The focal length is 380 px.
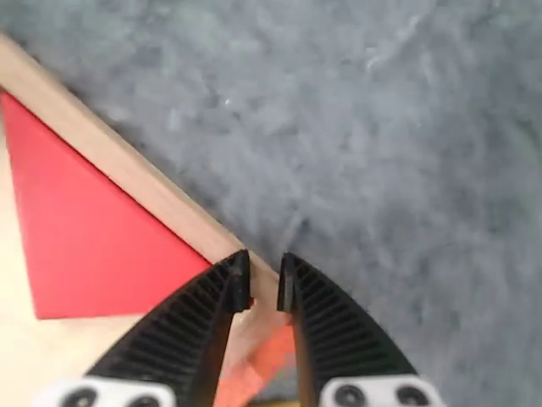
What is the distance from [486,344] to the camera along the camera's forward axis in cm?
14.7

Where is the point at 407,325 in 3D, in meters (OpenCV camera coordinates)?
(0.052, 0.046, 0.142)

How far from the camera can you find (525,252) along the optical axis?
0.138m

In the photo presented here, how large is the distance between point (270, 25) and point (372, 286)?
0.093 m

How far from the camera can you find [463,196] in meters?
0.131

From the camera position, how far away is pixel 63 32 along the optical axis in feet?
0.367

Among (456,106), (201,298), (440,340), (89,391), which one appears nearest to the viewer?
(89,391)

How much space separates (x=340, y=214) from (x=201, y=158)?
0.163 feet

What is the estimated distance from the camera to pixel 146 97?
0.116 m

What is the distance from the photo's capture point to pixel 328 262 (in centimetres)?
13.4

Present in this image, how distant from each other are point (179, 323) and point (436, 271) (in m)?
0.093

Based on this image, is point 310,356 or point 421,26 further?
point 421,26

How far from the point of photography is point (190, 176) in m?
0.123

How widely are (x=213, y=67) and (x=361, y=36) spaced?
1.77 inches

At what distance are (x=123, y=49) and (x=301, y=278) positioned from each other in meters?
0.085

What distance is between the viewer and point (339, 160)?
0.125m

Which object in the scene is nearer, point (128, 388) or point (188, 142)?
point (128, 388)

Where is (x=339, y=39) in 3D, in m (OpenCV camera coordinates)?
(0.022, -0.048, 0.115)

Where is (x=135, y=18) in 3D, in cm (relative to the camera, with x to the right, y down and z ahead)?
(-3.7, -5.2, 11.0)

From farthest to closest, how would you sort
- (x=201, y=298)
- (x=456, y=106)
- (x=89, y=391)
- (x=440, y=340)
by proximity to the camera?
(x=440, y=340) > (x=456, y=106) > (x=201, y=298) > (x=89, y=391)

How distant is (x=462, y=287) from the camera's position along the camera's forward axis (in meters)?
0.140

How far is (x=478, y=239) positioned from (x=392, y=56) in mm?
70

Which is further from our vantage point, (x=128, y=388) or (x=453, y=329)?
(x=453, y=329)
